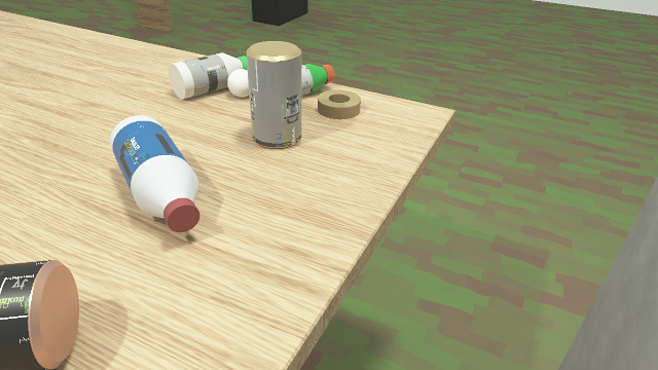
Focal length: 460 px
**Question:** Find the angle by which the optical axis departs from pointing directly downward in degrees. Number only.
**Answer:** 56

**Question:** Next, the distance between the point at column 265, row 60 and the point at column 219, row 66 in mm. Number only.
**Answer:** 215

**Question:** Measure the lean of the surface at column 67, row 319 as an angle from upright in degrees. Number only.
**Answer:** 0

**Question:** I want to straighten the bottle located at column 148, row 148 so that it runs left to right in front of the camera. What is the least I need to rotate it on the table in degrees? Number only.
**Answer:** 58

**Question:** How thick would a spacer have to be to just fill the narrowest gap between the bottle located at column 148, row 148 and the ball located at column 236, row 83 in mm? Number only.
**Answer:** 179

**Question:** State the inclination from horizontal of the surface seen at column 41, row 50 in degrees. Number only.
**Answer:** 0

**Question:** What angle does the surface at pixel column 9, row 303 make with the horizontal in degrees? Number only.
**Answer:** 29

